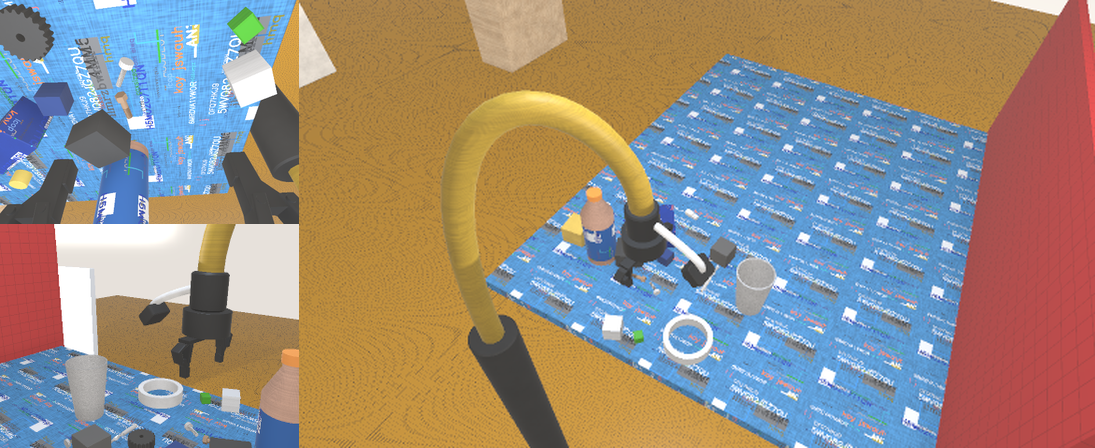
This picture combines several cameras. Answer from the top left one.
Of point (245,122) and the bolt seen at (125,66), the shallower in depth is the bolt seen at (125,66).
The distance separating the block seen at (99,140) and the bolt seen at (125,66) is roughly 96 millimeters.
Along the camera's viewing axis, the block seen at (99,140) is 231 millimeters out.
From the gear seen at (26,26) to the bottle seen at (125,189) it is 194 millimeters.
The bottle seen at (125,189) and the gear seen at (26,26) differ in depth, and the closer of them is the gear.
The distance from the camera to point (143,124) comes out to 266 millimeters.
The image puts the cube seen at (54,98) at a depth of 199 millimeters.
